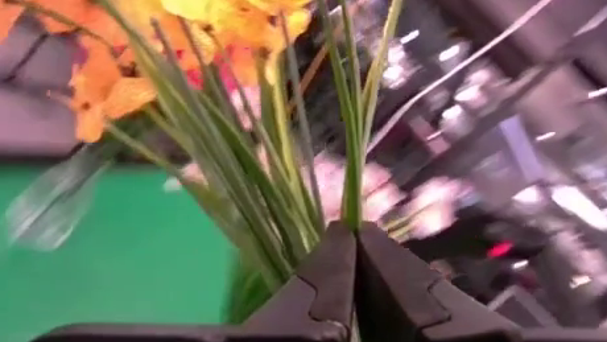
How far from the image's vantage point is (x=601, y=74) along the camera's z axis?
2938 mm

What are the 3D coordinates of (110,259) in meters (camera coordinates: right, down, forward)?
(-0.247, 0.113, 0.545)

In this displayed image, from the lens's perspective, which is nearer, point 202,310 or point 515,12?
point 202,310

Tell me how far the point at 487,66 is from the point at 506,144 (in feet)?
7.141

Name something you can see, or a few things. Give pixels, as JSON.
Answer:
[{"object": "blossoms", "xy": [79, 11]}]

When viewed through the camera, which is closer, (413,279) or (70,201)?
(413,279)

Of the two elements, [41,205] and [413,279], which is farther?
[41,205]

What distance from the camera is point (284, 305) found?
6.6 cm

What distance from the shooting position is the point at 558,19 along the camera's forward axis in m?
3.020

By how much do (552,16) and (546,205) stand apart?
1378mm

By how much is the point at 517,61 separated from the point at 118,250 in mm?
3266

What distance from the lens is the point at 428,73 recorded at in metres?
3.314

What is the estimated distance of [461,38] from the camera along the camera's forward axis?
322.7 centimetres

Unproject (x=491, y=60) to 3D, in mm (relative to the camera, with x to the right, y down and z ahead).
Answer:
(1403, -827, 3168)

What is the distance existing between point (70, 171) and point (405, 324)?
0.518m

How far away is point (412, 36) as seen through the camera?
3.338 meters

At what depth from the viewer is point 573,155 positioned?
3135 mm

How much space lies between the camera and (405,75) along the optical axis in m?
3.358
